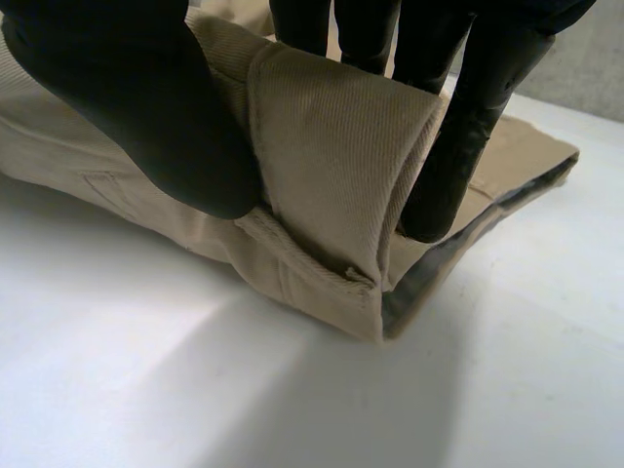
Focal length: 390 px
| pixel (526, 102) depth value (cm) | 58.1 |
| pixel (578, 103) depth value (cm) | 57.9 |
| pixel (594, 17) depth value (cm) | 53.1 |
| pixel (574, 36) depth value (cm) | 55.1 |
